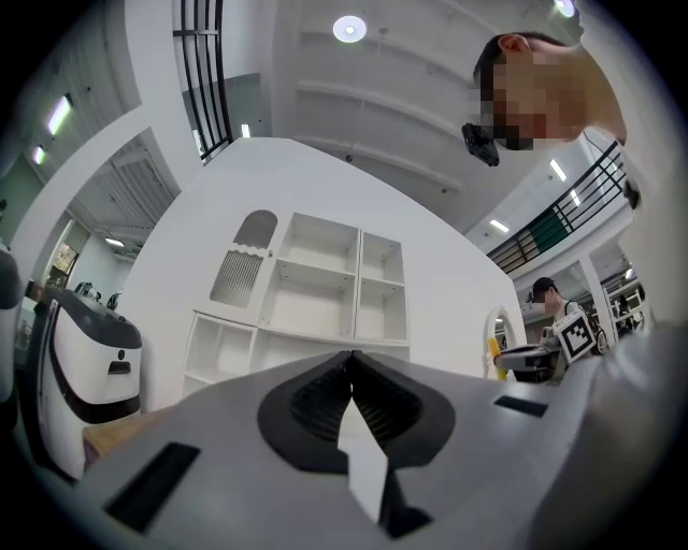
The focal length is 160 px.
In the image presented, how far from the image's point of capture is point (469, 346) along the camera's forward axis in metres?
1.051

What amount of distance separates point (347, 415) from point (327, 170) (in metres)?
2.111

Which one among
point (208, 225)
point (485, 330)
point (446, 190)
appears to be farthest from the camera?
point (446, 190)

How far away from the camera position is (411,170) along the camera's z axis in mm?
4116

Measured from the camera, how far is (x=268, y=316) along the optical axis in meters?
0.736

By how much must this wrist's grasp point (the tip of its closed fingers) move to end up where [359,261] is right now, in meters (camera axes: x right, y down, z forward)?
(0.054, -0.115, 0.737)

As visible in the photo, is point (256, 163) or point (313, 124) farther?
point (313, 124)

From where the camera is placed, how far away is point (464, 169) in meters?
3.738

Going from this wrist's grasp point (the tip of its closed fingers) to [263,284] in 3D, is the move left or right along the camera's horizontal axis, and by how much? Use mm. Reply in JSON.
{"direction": "left", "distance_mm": 363}

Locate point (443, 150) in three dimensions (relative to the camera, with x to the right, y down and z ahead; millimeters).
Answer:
(2704, -3473, 3541)

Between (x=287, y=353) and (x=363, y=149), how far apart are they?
506.7 centimetres

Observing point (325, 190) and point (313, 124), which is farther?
point (313, 124)

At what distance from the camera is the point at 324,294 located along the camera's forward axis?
961mm

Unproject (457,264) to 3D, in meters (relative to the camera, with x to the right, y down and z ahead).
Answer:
(1.065, -0.083, 1.401)

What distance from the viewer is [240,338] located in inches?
30.43

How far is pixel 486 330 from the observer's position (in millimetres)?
1150

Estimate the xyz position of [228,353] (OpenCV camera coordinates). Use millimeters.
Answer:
(-656, 445, 719)

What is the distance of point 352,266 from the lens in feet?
2.962

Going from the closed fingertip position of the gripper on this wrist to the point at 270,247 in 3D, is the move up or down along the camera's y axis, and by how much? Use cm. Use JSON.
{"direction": "up", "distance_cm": 17.5}

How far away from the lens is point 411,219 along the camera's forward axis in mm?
1515

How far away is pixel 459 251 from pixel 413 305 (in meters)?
0.946

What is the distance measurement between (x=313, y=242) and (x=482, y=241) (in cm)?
713.8

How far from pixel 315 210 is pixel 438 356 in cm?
144.5

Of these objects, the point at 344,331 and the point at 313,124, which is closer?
the point at 344,331

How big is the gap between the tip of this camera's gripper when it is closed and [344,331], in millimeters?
706

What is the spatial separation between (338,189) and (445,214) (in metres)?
5.160

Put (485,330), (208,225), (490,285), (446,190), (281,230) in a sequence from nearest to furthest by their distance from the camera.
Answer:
(281,230) → (208,225) → (485,330) → (490,285) → (446,190)
